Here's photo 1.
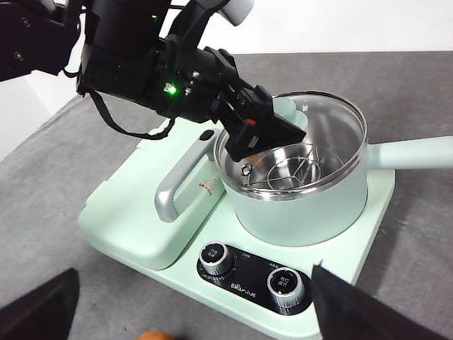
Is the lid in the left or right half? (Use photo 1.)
right
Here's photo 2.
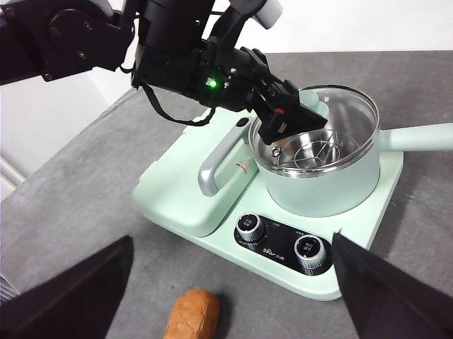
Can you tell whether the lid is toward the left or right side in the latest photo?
right
